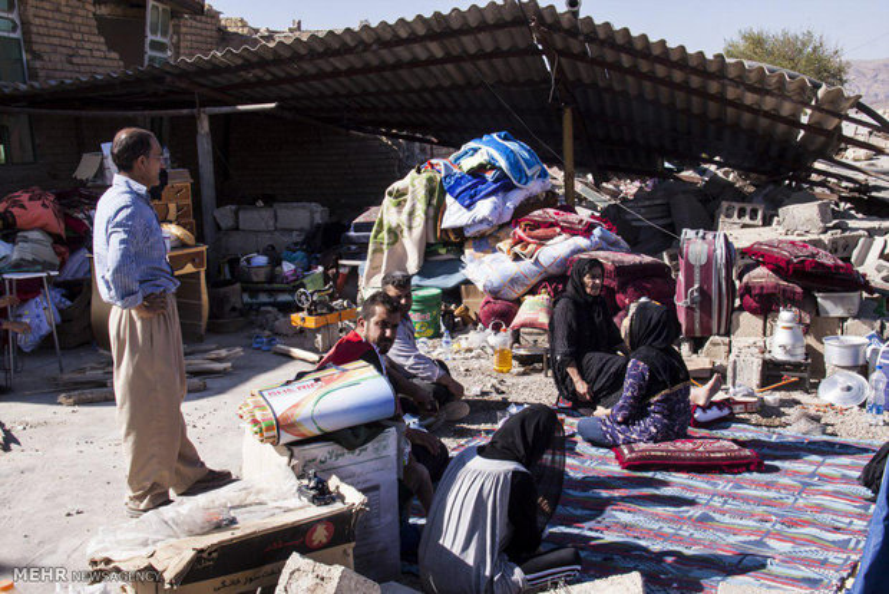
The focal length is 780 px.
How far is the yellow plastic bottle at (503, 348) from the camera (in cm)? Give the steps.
Endpoints: (503, 328), (503, 373)
Actual span ≈ 39.4 cm
Span in pixels = 373 − 328 = 45 px
Depth = focal length × actual span / span in pixels = 780 × 39.4 / 45 = 682.9 cm
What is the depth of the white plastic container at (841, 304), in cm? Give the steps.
Endpoints: (816, 301), (861, 300)
Actual span ≈ 37.9 cm
Span in pixels = √((861 − 816)² + (301 − 300)²) = 45 px
Depth = focal length × actual span / span in pixels = 780 × 37.9 / 45 = 656.9 cm
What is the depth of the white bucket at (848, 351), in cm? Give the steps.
Endpoints: (823, 351), (866, 351)
Actual span ≈ 32.9 cm
Span in pixels = 866 − 823 = 43 px
Depth = focal length × actual span / span in pixels = 780 × 32.9 / 43 = 596.8 cm
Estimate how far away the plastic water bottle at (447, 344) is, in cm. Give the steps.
Endpoints: (446, 328), (448, 361)
Actual span ≈ 32.7 cm
Span in pixels = √((448 − 446)² + (361 − 328)²) = 33 px
Depth = focal length × actual span / span in pixels = 780 × 32.7 / 33 = 772.9 cm
